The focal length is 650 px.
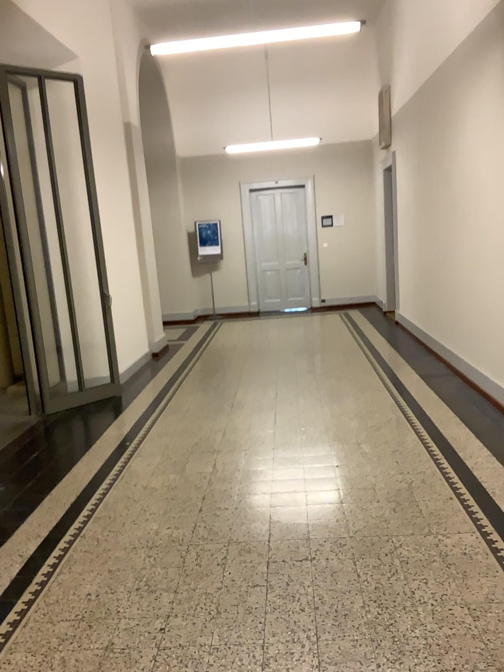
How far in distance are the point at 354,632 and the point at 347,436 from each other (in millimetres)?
2329

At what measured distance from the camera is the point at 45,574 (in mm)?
3073

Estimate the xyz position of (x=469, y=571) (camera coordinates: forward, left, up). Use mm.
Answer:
(2830, -949, -1024)

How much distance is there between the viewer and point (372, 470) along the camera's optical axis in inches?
160

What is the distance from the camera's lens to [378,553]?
3.05m

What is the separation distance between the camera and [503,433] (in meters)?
4.50

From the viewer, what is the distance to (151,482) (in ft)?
13.5

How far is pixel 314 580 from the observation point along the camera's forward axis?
2.85 m

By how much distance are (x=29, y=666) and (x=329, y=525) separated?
1573 millimetres

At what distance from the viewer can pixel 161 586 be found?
2.89m

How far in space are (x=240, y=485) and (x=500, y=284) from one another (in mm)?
2501

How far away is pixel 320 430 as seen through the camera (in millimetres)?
4916

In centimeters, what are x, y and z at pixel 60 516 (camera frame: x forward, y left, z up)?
(372, 110, -103)

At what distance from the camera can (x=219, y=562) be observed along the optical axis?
10.1 feet

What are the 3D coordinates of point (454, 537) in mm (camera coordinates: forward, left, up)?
(3136, -978, -972)
